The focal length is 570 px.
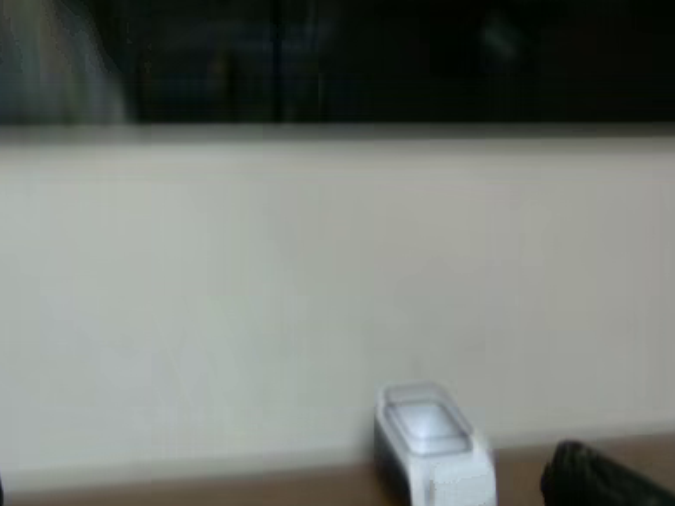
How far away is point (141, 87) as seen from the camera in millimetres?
589

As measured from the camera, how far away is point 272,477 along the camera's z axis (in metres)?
0.616

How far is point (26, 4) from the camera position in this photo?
0.552 metres

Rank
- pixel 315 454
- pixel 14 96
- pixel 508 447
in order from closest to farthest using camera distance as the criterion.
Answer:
pixel 14 96 → pixel 315 454 → pixel 508 447

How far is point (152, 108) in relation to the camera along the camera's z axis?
0.593 metres

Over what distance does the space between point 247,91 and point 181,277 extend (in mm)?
216

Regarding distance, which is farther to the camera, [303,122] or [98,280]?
[303,122]

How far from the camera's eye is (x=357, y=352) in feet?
2.162

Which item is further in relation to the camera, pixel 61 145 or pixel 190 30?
pixel 190 30

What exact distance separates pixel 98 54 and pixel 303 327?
0.368m

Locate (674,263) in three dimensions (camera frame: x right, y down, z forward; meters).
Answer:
(0.416, 0.014, 0.759)

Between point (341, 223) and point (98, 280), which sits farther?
point (341, 223)

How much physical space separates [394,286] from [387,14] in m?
0.306

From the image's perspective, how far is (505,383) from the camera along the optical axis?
2.338 ft

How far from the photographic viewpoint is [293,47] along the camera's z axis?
62.9cm

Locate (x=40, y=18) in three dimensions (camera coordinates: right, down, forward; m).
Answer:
(-0.307, -0.243, 0.556)

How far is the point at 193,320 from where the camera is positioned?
1.989 feet

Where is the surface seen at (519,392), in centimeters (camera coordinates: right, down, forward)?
(22.0, 17.2, 71.9)

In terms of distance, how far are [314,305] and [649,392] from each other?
460 millimetres

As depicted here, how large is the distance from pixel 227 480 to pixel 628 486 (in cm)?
59.5

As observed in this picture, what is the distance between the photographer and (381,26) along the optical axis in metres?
0.654

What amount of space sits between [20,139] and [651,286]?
0.760m

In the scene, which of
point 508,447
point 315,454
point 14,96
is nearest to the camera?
point 14,96
